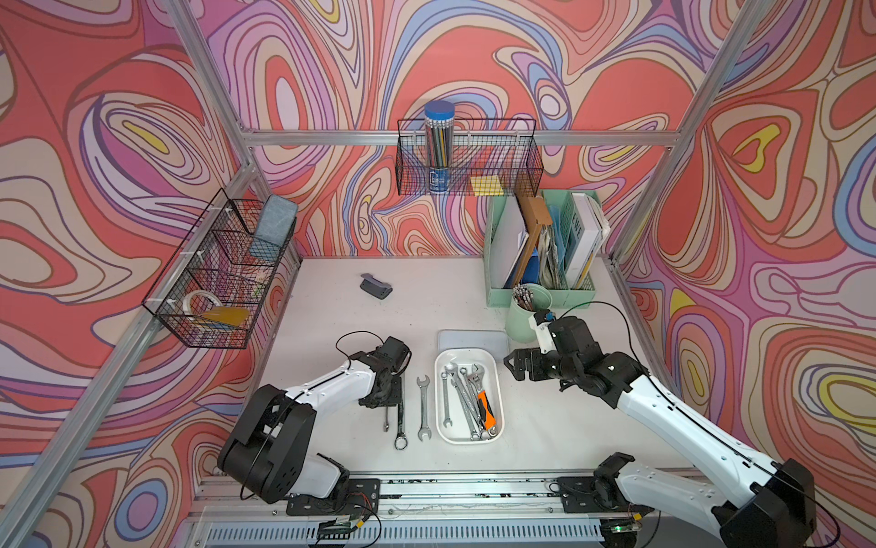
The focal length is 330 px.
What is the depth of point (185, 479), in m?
0.728
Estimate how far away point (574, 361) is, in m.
0.591
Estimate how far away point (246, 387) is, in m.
0.963
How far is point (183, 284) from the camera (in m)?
0.678
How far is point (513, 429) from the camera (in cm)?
84.8
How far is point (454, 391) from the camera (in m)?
0.905
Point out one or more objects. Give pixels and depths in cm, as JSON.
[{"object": "large silver 19 wrench", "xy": [452, 369], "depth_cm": 93.6}, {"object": "orange handled adjustable wrench", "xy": [490, 428], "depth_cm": 82.0}, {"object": "tape roll", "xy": [186, 303], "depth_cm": 66.8}, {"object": "thin silver wrench", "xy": [444, 374], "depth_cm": 93.0}, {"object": "blue pencil tube", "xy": [439, 144], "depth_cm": 77.0}, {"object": "yellow sticky notes", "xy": [490, 184], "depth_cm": 92.7}]
